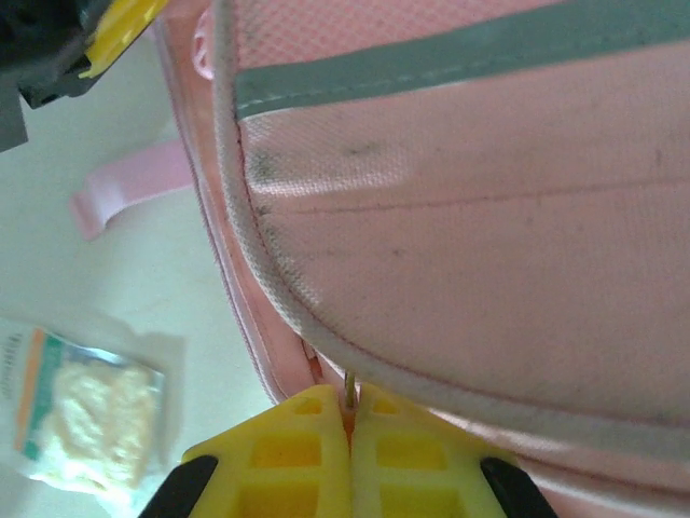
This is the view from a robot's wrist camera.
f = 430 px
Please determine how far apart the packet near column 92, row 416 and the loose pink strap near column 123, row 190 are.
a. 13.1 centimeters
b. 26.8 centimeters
a
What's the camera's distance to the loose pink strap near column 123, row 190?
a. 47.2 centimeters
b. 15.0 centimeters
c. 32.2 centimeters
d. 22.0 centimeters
d
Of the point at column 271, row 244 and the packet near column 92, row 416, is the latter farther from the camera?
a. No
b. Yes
b
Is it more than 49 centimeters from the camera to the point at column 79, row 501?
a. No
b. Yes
a
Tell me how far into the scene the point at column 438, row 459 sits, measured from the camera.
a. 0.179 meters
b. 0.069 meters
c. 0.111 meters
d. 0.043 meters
b
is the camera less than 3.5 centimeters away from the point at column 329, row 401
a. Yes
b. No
b
